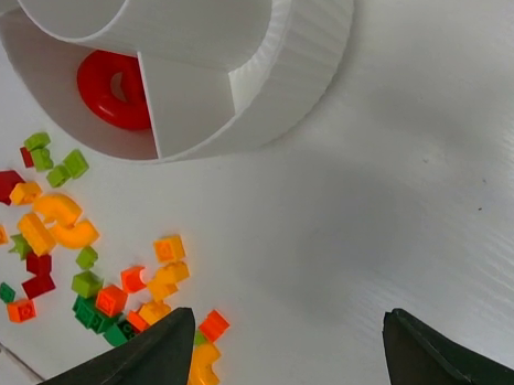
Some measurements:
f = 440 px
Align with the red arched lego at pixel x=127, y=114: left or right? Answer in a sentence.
It's left for the red arched lego at pixel x=127, y=114.
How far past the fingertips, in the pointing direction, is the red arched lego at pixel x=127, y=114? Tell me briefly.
Something like 4.8 inches.
